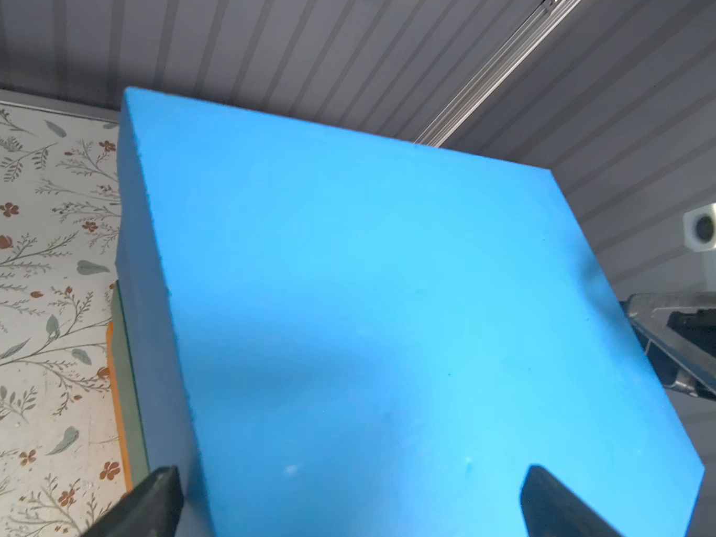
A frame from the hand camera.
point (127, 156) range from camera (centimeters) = 12.8
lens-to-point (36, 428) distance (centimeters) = 31.8
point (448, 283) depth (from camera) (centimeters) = 17.6
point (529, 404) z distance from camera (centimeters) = 16.9
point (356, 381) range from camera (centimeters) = 12.0
